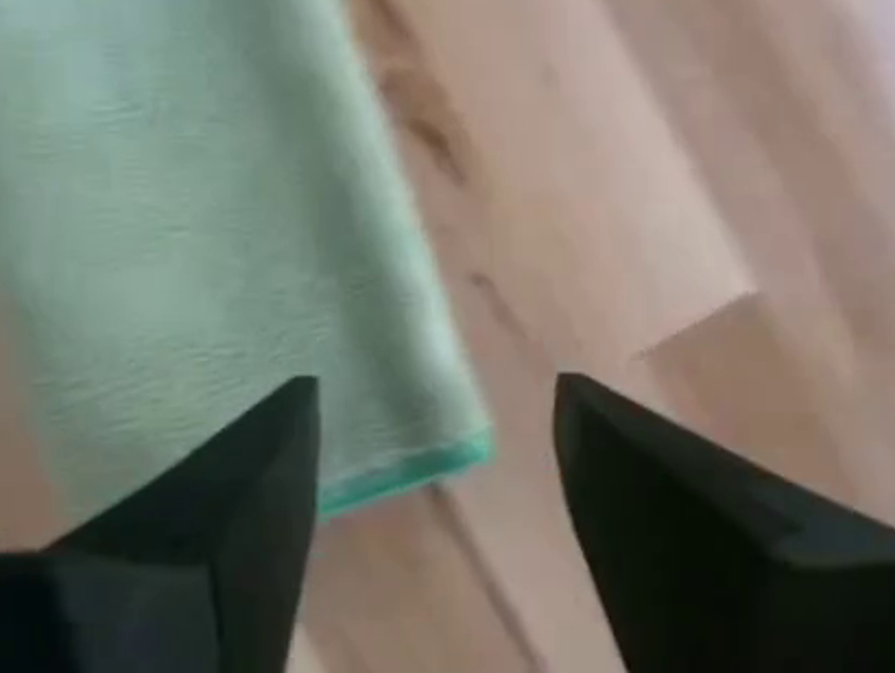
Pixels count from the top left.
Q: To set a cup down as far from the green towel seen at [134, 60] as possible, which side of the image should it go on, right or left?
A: right
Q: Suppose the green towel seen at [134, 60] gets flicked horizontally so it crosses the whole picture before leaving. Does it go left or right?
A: right
